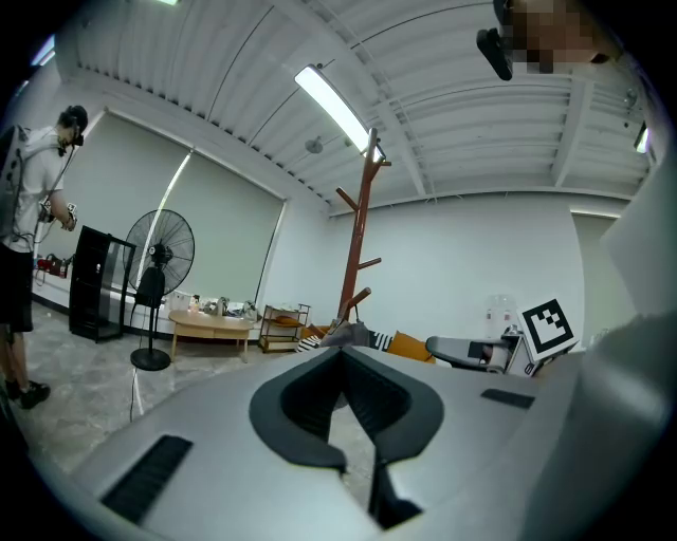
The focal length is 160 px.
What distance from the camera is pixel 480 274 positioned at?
149.1 cm

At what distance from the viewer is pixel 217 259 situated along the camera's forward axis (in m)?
1.947

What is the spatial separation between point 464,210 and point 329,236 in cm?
242.0

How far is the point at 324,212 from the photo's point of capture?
3157mm

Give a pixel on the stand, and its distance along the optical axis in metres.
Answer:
[357,247], 0.441 metres

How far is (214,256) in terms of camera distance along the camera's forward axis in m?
1.914

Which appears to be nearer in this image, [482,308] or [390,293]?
[482,308]

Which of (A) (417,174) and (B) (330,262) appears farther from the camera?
(B) (330,262)

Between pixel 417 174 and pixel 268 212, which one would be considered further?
pixel 268 212

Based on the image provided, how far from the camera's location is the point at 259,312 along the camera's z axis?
7.450 feet

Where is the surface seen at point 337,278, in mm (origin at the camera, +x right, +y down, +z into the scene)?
(-25, 148, 2819)

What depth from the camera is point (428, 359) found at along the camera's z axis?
151.4cm

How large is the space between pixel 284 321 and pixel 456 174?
10.754ft

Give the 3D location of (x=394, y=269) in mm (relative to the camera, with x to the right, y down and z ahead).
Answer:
(786, -3, 2226)

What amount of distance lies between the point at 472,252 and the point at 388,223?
1.306 meters

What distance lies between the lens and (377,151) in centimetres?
136.6

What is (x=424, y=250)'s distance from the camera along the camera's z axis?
2.008 meters

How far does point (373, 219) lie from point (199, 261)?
2.784m
